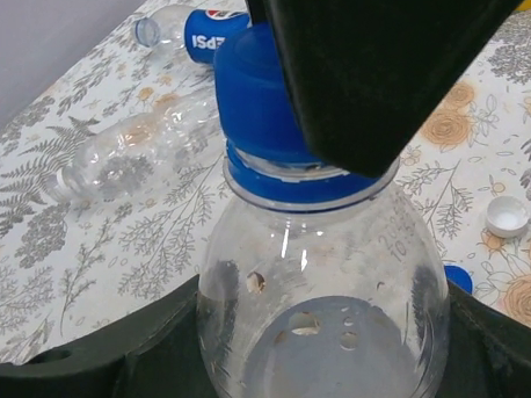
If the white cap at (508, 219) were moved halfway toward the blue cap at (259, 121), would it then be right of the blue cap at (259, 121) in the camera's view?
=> yes
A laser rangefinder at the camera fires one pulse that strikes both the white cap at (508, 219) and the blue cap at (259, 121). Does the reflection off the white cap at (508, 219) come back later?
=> yes
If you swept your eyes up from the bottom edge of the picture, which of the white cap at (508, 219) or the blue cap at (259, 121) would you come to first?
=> the white cap
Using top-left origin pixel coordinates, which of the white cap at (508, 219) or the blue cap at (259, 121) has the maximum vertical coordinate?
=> the white cap
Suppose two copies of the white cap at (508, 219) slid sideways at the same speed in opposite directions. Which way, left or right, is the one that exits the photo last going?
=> left
